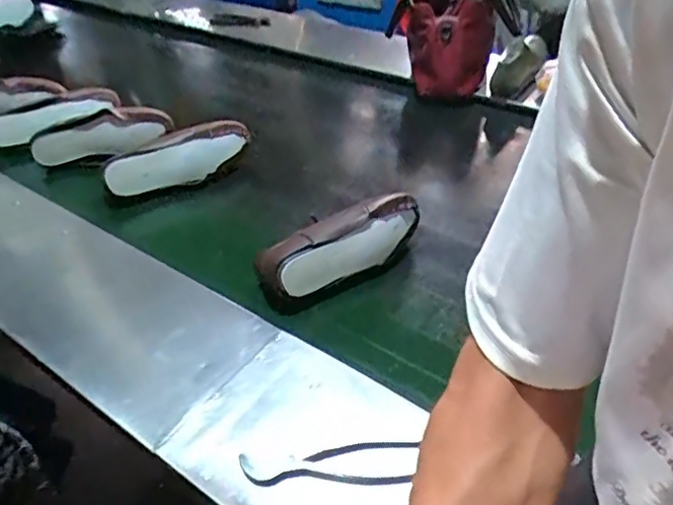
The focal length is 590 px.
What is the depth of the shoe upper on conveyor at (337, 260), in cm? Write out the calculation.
Endpoints: (262, 290), (417, 202)
Real span ≈ 27.4 cm
Apparent span = √((417 − 262)² + (290 − 202)²) = 178 px
Distance = focal length × real span / apparent span = 590 × 27.4 / 178 = 90.8 cm
